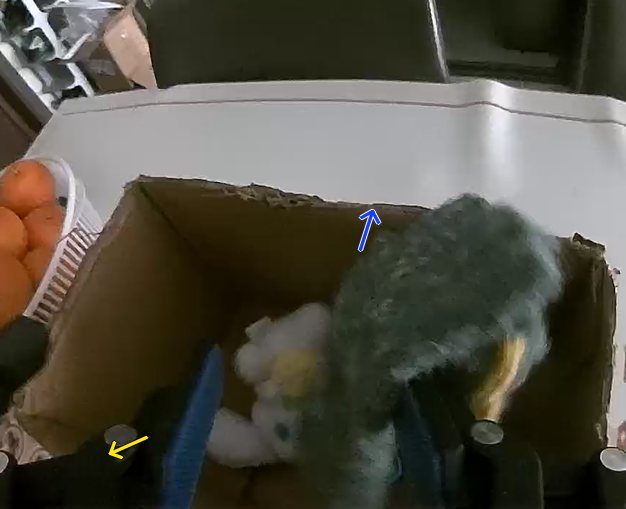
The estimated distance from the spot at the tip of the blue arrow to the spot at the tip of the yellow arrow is 13.4 centimetres.
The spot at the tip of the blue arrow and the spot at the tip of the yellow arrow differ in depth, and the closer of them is the spot at the tip of the yellow arrow.
